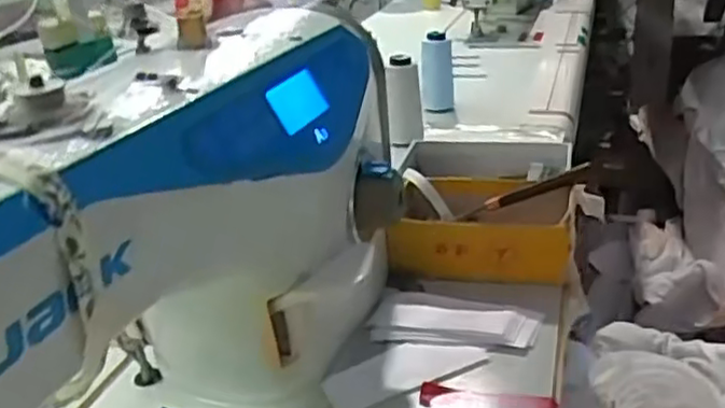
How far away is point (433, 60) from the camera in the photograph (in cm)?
100.5

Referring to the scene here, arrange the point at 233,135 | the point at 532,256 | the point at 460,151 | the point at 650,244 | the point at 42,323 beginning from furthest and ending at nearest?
the point at 650,244, the point at 460,151, the point at 532,256, the point at 233,135, the point at 42,323

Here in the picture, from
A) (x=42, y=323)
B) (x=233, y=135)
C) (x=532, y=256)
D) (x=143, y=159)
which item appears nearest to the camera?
(x=42, y=323)

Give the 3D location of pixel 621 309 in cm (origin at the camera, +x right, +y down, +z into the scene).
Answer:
(59.5, 24.4, 164.5)

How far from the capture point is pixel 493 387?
1.534 ft

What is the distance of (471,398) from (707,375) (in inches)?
17.27

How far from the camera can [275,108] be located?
39.7 centimetres

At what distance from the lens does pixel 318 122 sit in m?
0.421

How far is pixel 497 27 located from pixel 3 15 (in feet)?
3.198

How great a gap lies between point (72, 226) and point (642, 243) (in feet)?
5.089

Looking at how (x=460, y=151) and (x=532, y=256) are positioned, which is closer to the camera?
(x=532, y=256)

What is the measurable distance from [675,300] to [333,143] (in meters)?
1.290

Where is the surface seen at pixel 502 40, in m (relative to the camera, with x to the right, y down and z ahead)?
(0.277, -0.325, 1.422)

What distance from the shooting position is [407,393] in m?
0.471

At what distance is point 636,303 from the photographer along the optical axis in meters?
1.558

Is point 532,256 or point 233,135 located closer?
point 233,135

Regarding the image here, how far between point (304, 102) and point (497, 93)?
3.431 feet

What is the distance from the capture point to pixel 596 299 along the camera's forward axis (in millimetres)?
1631

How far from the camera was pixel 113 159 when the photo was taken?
11.72 inches

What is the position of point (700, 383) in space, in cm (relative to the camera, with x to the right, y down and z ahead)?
(34.1, 18.2, 71.5)

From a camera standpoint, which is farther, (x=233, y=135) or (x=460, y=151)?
(x=460, y=151)

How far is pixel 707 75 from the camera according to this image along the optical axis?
5.797 ft

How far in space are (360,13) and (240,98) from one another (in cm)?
177.6
